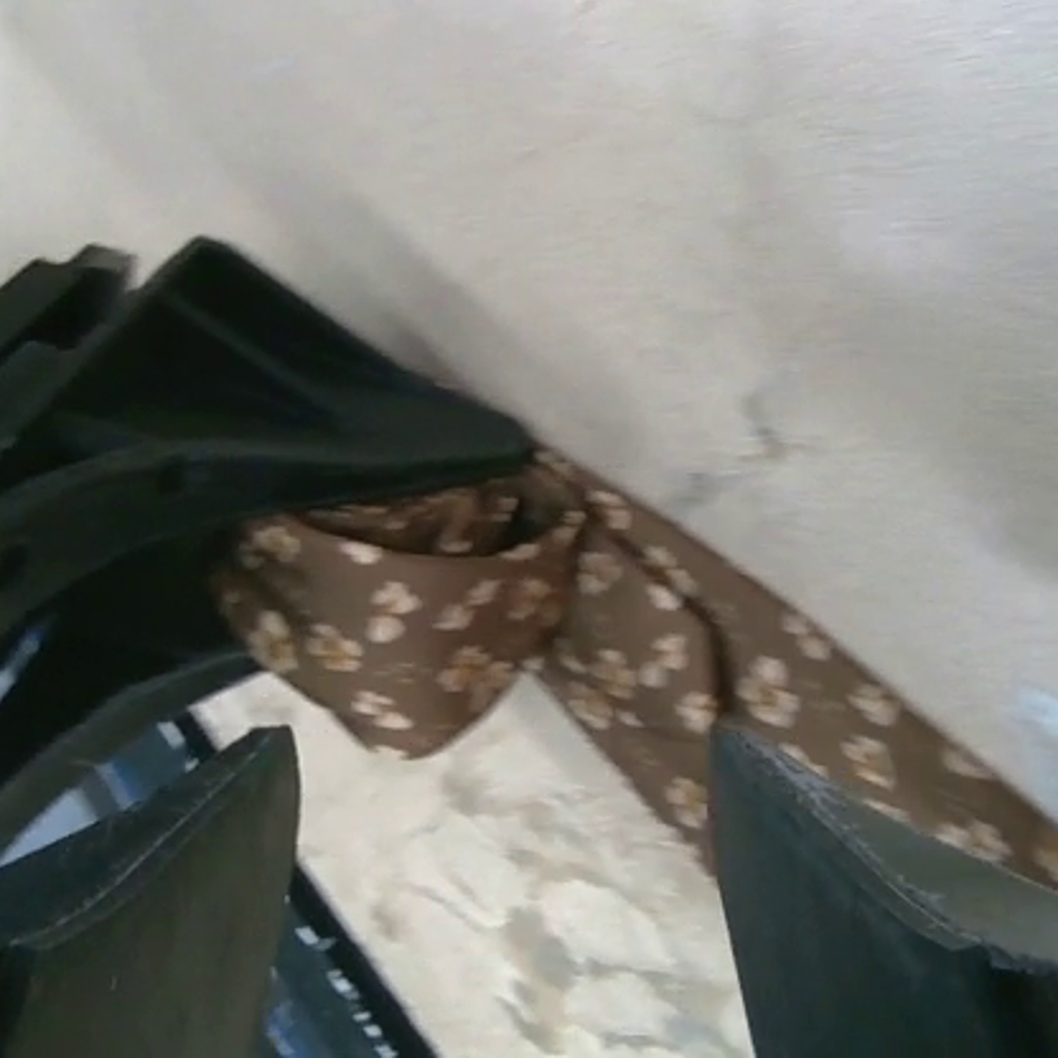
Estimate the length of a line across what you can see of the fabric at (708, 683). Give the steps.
Physical span ≈ 13.8 cm
Edge pixels: (246, 528), (1003, 782)
Span in pixels = √((1003 − 246)² + (782 − 528)²) = 798 px
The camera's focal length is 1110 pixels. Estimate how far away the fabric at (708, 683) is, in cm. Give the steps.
Distance = focal length × physical span / span in pixels = 1110 × 13.8 / 798 = 19.2 cm
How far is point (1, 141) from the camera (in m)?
0.394
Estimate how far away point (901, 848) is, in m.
0.095
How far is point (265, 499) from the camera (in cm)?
19.7
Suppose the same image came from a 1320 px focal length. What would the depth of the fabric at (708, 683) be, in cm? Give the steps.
Distance = focal length × physical span / span in pixels = 1320 × 13.8 / 798 = 22.8 cm
